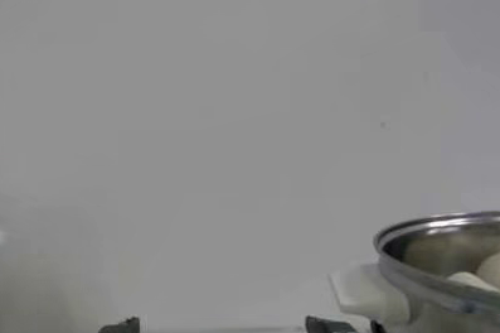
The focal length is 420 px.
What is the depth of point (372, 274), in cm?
32.4
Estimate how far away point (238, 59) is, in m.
0.62
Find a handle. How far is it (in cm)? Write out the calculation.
Pixel: (365, 294)
Edge pixels: (339, 305), (398, 290)
Apparent size = sqrt((398 - 339)^2 + (305 - 290)^2) = 61 px
True size ≈ 4.3 cm
Depth = focal length * true size / apparent size = 420 * 4.3 / 61 = 29.6 cm
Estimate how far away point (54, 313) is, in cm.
73.0
